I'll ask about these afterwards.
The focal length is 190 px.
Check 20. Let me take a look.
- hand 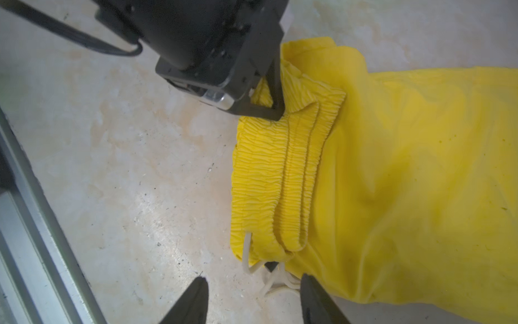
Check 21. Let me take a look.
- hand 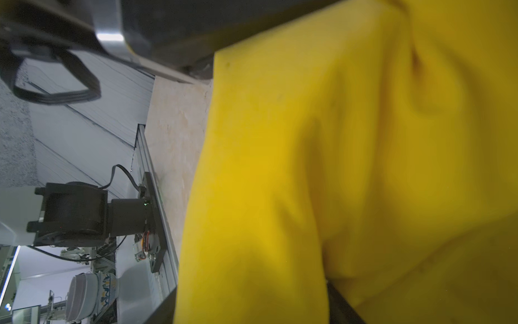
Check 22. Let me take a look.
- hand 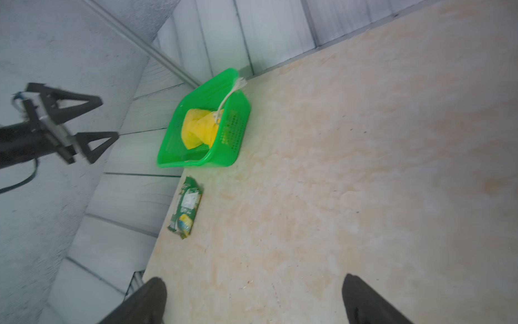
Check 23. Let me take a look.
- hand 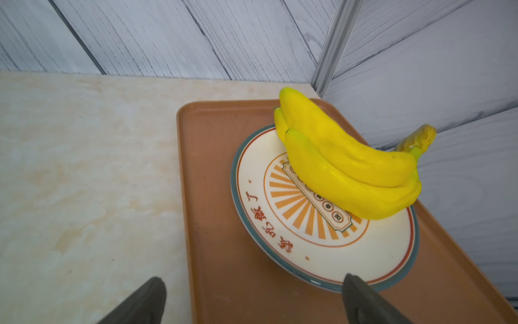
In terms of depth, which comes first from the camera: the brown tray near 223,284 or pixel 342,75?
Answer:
The brown tray near 223,284
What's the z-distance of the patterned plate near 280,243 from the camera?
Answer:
15.0 cm
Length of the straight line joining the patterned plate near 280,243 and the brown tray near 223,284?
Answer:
5.3 cm
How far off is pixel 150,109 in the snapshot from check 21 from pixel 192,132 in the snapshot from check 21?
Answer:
29.2 cm
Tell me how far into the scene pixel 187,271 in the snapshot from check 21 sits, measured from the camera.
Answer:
6.0 cm
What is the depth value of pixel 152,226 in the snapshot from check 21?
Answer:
32.3 cm
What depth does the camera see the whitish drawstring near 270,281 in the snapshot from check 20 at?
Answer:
19.1 cm
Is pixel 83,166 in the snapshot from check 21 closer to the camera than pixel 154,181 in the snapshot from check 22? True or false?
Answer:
True
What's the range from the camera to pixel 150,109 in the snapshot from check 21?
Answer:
46.5 cm
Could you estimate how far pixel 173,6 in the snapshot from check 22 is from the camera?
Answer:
56.5 cm
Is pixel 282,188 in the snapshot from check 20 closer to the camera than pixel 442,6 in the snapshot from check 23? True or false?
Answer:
True
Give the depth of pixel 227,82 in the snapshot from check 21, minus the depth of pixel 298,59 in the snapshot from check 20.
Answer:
-13.4 cm
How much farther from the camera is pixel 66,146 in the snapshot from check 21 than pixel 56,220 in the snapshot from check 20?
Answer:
30.9 cm
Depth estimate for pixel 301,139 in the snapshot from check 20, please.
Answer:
18.1 cm
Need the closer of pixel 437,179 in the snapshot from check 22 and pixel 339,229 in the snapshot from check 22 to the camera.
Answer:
Pixel 437,179 in the snapshot from check 22
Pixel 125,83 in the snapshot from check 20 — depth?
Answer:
22.2 cm
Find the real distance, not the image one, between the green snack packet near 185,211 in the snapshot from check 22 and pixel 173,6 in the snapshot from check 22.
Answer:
56.3 cm
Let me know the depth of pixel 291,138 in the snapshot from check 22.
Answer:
39.9 cm
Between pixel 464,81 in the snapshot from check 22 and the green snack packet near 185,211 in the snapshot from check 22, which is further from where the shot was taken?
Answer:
The green snack packet near 185,211 in the snapshot from check 22
